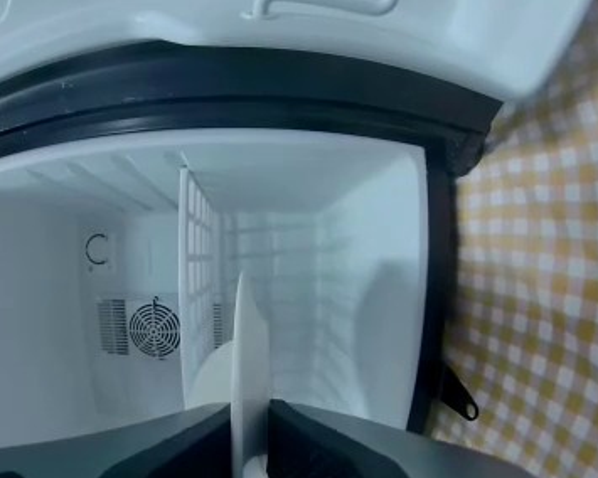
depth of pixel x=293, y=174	21.9 centimeters.
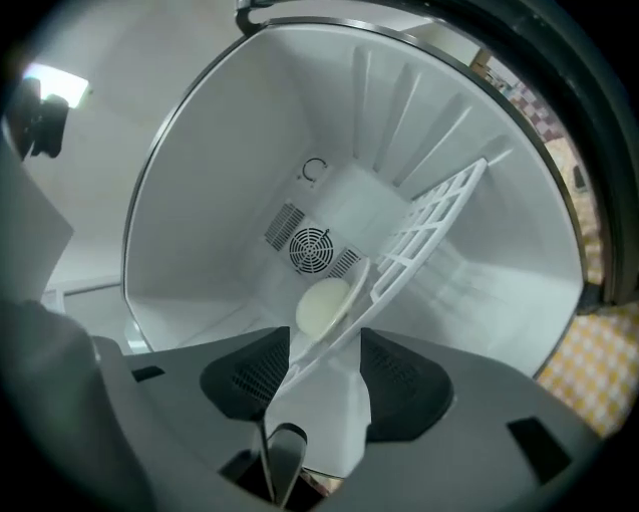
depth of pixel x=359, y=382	26.3 centimeters.
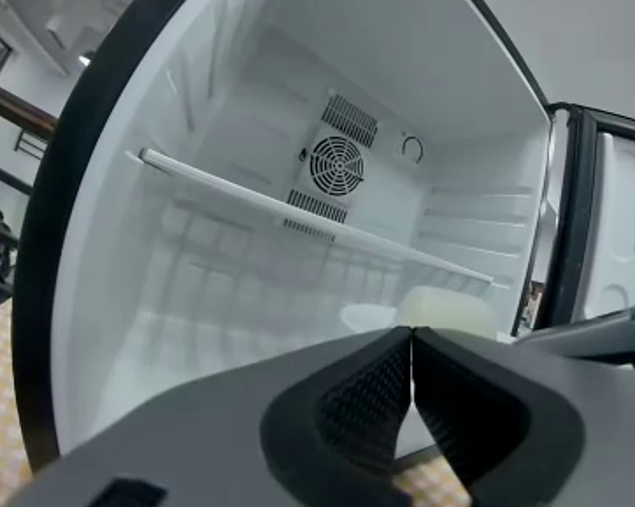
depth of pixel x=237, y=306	34.3 centimeters.
